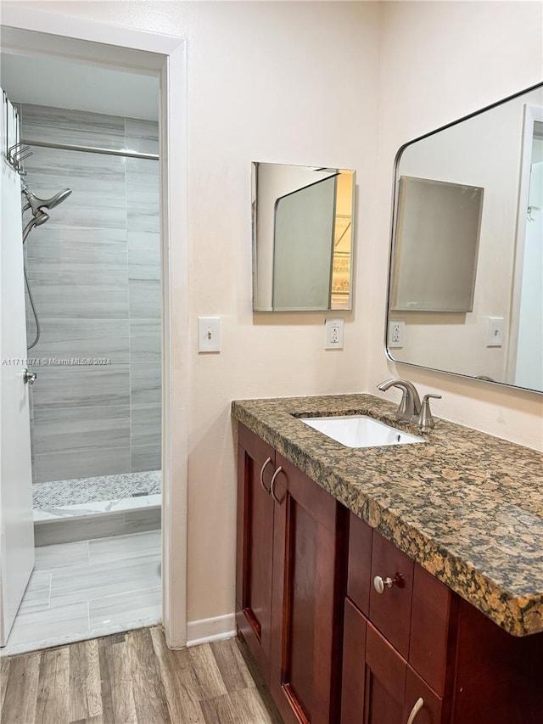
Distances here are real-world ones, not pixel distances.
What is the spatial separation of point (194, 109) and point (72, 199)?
1603 millimetres

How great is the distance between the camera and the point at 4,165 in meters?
1.89

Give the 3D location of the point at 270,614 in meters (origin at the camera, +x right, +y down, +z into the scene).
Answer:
(0.00, 0.76, 1.53)

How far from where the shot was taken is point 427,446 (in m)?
1.29

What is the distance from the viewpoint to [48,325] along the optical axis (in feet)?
9.90

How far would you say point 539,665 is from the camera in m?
0.82

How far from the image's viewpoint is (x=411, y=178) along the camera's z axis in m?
1.69

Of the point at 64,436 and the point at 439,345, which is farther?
the point at 64,436

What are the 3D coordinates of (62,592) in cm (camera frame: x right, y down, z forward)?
(-91, 100, 221)

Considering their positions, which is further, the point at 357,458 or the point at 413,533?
the point at 357,458

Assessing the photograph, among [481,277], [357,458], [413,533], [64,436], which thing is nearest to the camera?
[413,533]

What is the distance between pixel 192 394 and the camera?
1777 millimetres

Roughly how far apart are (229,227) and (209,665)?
1530mm

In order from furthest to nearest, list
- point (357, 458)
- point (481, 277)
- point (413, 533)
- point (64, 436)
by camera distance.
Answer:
1. point (64, 436)
2. point (481, 277)
3. point (357, 458)
4. point (413, 533)

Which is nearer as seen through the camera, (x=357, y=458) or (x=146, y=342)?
(x=357, y=458)

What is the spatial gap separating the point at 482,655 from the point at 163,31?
183cm

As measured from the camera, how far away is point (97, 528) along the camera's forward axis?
8.75 ft

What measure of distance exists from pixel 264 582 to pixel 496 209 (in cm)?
129

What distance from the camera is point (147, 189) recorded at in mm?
3127

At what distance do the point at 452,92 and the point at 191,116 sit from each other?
2.69ft

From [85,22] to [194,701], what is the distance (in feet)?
6.96

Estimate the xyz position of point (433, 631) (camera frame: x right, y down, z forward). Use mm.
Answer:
(251, 418, 788)

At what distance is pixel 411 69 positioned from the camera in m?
1.70
